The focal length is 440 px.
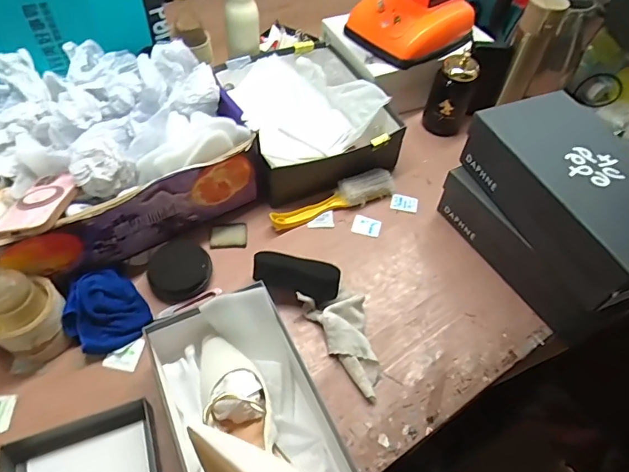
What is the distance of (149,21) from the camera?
723 mm

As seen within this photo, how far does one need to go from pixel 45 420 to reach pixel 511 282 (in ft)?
2.198

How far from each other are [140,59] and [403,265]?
505 mm

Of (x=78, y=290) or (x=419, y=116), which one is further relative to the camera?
(x=419, y=116)

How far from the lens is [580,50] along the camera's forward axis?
850 millimetres

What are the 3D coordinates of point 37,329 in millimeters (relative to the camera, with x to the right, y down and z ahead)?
(-351, 118, 549)

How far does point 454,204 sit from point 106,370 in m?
0.575

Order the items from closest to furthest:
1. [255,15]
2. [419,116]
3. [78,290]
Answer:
[78,290], [255,15], [419,116]

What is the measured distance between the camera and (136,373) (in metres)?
0.576

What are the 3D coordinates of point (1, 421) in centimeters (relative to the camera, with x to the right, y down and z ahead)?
(-38.5, 22.8, 53.3)

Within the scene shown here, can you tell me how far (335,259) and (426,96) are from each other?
1.333 feet

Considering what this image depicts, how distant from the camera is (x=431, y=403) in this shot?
573 millimetres

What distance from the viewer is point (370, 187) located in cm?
75.5

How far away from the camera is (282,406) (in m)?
0.547

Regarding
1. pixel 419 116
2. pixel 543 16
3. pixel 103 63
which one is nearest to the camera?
pixel 103 63

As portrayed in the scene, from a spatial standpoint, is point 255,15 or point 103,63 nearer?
point 103,63

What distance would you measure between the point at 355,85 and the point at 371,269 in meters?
0.351

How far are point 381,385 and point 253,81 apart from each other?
0.617 m

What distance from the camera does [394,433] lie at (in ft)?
1.801

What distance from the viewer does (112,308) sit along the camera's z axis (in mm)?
592

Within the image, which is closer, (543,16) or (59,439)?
(59,439)

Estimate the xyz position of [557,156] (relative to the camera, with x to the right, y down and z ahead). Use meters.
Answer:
(0.317, -0.103, 0.579)

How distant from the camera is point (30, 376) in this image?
56.9cm
